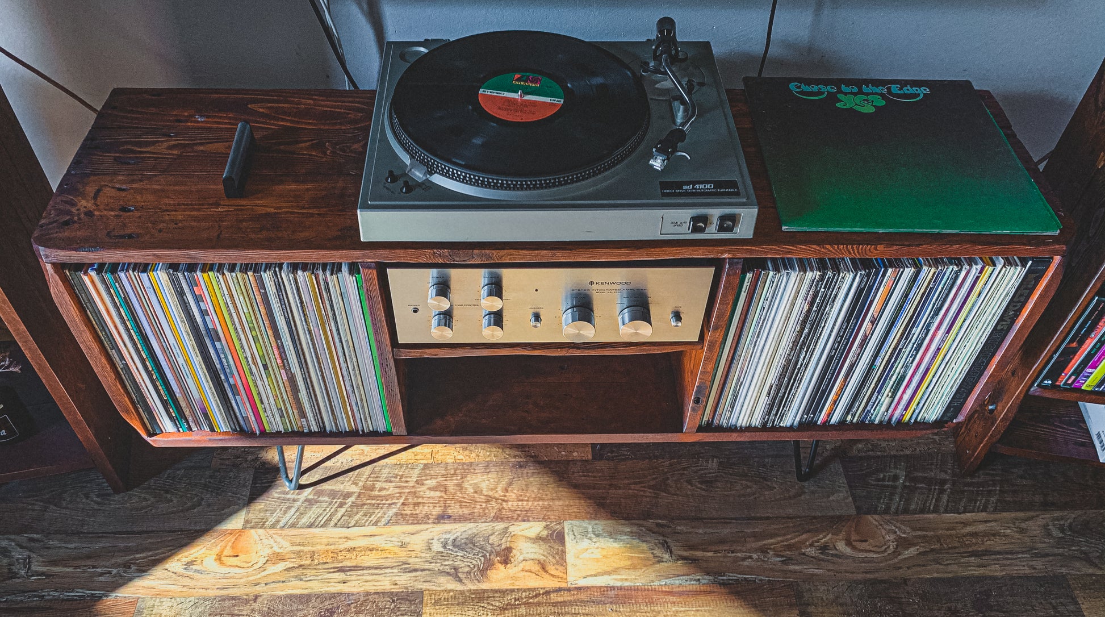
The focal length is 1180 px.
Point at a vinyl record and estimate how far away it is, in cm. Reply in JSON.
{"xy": [519, 111], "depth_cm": 130.8}
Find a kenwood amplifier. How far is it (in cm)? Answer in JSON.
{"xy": [548, 304], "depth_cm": 138.2}
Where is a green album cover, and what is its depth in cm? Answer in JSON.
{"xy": [891, 157], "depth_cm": 139.4}
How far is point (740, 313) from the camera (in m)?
1.404
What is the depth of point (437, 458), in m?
1.757
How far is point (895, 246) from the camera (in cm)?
131.1
